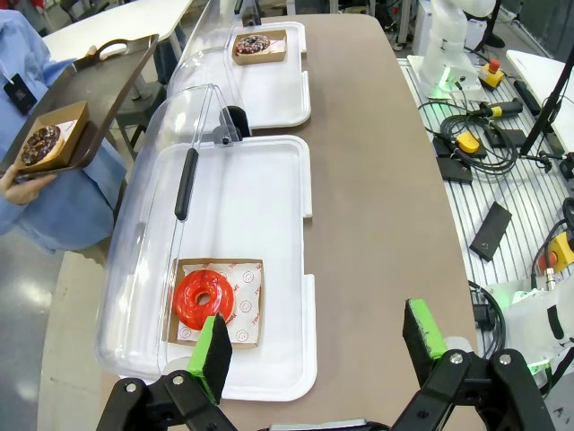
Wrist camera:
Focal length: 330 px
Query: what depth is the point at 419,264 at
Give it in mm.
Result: Close to 486 millimeters.
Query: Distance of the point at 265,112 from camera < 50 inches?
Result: yes
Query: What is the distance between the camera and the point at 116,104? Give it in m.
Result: It's roughly 0.432 meters from the lens.
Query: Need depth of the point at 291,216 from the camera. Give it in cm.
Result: Approximately 54.0 centimeters.
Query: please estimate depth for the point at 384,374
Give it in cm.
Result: About 40.9 centimeters.
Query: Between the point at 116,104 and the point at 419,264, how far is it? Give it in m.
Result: Around 0.536 meters, point to point.
